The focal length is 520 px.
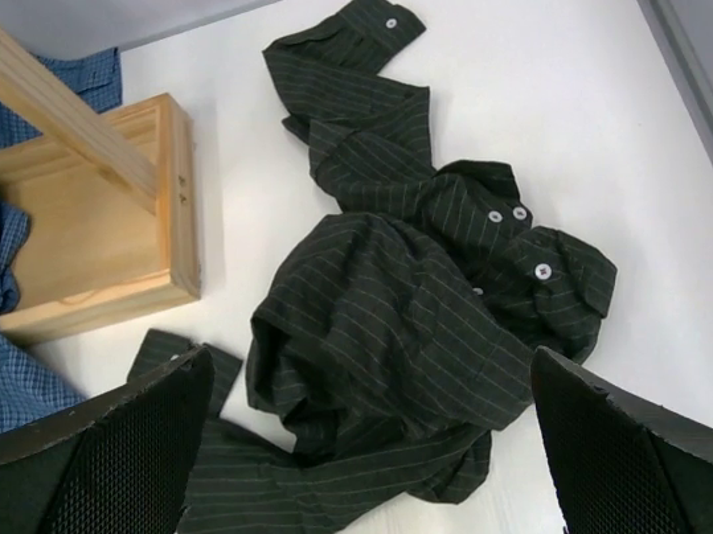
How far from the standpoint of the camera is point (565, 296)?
38.3cm

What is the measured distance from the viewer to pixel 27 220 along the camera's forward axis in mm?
636

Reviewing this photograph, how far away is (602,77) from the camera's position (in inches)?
20.20

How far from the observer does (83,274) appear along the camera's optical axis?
0.590 m

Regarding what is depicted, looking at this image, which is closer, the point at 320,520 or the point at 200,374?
the point at 200,374

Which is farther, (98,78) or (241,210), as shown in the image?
(98,78)

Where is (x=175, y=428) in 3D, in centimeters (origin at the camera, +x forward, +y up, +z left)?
(12.1, -3.8, 4.2)

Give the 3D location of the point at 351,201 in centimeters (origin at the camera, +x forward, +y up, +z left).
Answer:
(46.2, 5.7, 0.4)

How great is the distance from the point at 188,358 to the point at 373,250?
0.937 feet

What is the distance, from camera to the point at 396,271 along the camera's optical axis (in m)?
0.388

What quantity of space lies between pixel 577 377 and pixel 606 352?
34.1 centimetres

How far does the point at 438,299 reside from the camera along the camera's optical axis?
0.357 meters

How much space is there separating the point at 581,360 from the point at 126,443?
36.9cm

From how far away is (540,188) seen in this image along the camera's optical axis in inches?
19.13

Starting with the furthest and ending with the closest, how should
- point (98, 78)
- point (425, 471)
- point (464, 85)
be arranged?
point (98, 78) > point (464, 85) > point (425, 471)

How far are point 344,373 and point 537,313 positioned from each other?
0.155 meters

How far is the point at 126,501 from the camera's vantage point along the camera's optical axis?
0.323ft

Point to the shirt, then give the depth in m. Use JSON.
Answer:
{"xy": [409, 346], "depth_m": 0.352}
